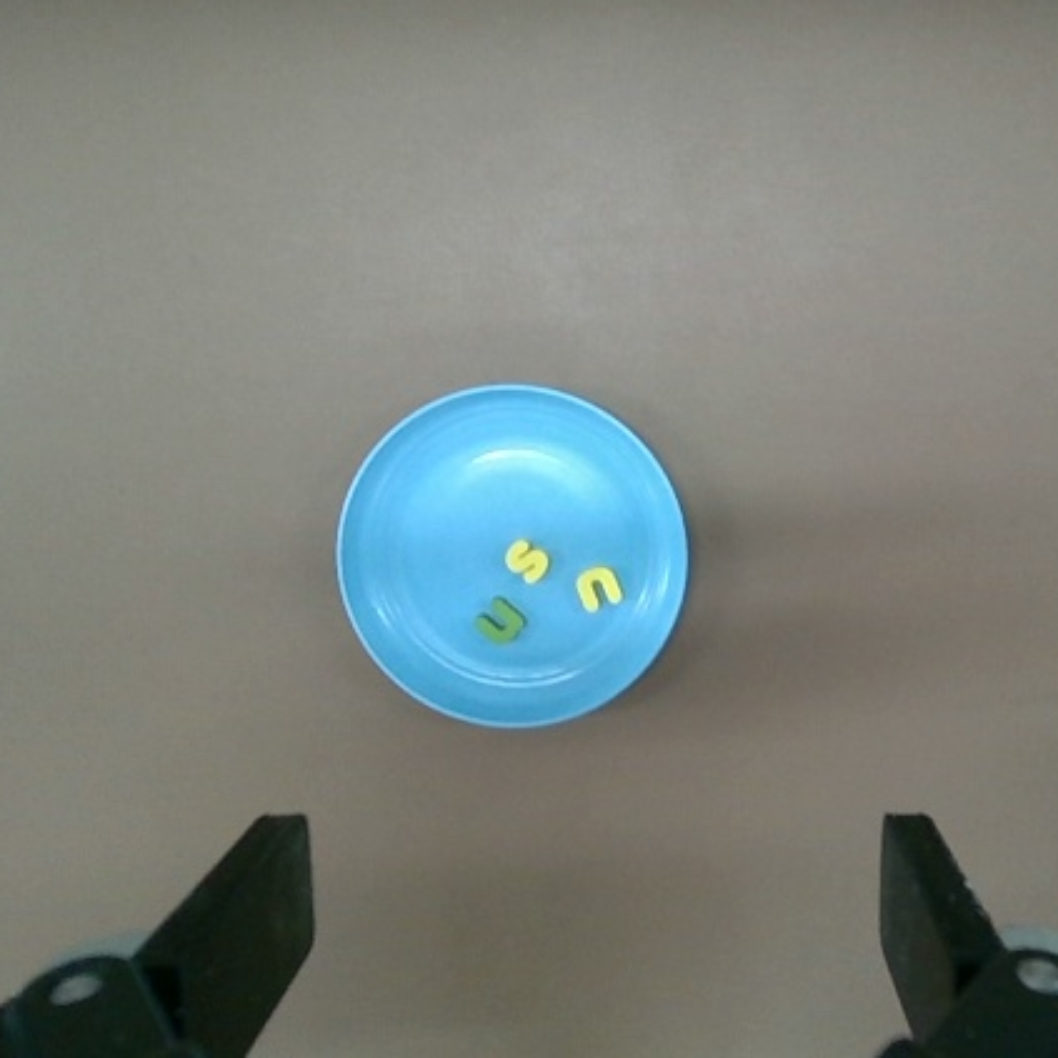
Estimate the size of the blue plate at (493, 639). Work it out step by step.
Physical size ≈ 19.7 cm
Edge pixels: (338, 556), (686, 556)
Apparent size = 686 - 338 = 348 px
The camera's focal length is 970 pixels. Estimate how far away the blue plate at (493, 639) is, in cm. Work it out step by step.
Distance from the camera = focal length × physical size / apparent size = 970 × 19.7 / 348 = 54.9 cm
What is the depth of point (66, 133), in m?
0.54
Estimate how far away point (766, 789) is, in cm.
59.5
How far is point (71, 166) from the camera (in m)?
0.54
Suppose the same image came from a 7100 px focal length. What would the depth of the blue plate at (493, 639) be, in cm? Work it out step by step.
Distance from the camera = focal length × physical size / apparent size = 7100 × 19.7 / 348 = 401.9 cm
